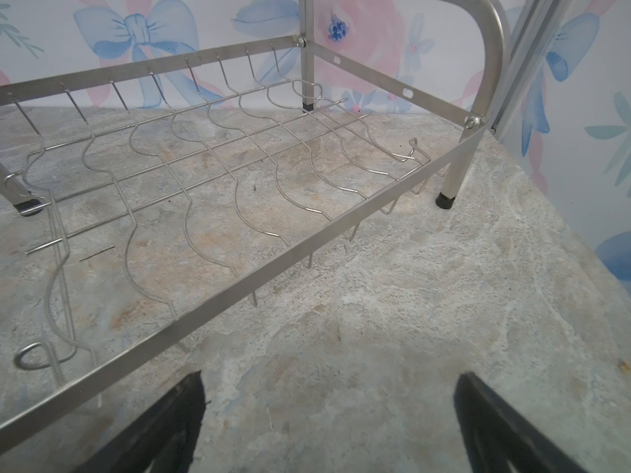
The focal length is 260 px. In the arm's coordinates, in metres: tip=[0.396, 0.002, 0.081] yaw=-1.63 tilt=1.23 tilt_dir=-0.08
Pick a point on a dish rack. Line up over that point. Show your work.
Dish rack: at (32, 198)
Spot straight below the gripper: (321, 429)
Gap right in the picture ≈ -0.267 m
Gap up in the picture ≈ 0.166 m
Picture right, in the arm's axes = (cos(yaw), sin(yaw)) = (cos(-1.63), sin(-1.63)) = (-0.059, -0.998)
Picture up, in the arm's axes = (-sin(yaw), cos(yaw)) = (0.998, -0.059)
Move = gap right · picture right + gap up · picture up = -0.267 · (-0.059, -0.998) + 0.166 · (0.998, -0.059) = (0.181, 0.257) m
Target = tip + move = (0.396, 0.002) + (0.181, 0.257) = (0.577, 0.259) m
Length of the move = √(0.181² + 0.257²) = 0.314 m
Lined up already (within 0.02 m)? 0.314 ≥ 0.02, so no
